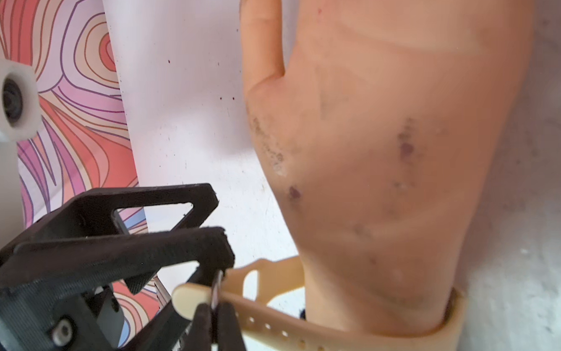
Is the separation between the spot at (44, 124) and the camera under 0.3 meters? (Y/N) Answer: N.
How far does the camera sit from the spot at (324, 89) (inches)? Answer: Depth: 3.5 inches.
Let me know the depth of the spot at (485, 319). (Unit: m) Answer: Close to 0.118 meters.
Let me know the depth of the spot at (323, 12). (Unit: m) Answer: Depth: 0.090 meters.
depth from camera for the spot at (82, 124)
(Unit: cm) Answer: 56.3 centimeters or so.
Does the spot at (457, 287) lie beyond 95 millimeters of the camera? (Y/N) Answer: Y.
